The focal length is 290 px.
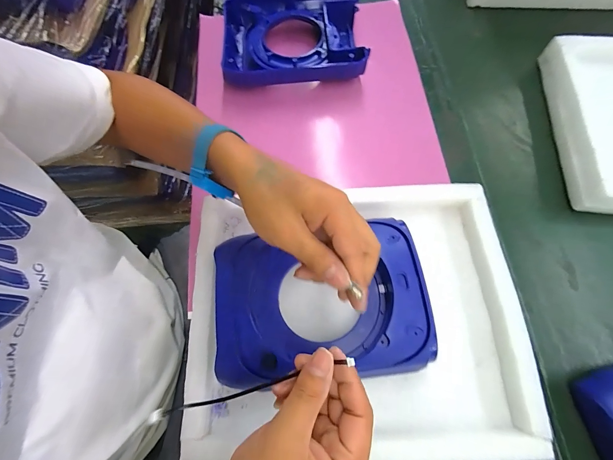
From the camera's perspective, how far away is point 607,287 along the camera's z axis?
379 mm

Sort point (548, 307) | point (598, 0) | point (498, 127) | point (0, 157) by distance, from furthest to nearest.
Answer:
point (598, 0), point (498, 127), point (548, 307), point (0, 157)

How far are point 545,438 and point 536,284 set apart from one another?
0.185 meters

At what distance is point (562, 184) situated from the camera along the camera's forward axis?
0.431 m

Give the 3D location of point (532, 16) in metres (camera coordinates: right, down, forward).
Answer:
(0.434, -0.409, 0.559)

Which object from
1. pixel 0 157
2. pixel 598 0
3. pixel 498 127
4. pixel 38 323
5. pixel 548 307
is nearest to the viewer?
pixel 0 157

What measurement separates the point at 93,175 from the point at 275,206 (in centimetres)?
61.8

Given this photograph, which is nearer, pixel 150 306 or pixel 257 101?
pixel 150 306

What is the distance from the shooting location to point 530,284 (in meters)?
0.390

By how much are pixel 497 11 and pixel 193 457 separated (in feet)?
2.780

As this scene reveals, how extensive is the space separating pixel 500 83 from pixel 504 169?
18.3 centimetres

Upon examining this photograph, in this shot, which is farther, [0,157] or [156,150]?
[156,150]

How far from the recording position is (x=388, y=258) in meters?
0.307

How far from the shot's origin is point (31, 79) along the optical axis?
0.250 metres

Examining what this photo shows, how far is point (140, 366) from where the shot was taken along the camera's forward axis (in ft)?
1.148

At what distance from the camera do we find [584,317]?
369 mm

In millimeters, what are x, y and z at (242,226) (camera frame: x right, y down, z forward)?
(-86, -5, 391)

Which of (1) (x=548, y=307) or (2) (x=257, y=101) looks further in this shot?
(2) (x=257, y=101)

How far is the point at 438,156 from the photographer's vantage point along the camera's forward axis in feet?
1.498

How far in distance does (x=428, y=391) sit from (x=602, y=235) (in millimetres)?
331

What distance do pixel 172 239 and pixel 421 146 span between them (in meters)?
0.458

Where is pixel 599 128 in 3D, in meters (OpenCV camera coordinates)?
(0.550, -0.191, 0.548)

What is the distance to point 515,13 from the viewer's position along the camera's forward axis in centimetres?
56.4
